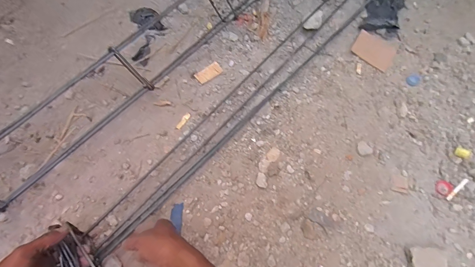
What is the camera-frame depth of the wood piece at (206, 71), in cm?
71.6
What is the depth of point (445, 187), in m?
0.63
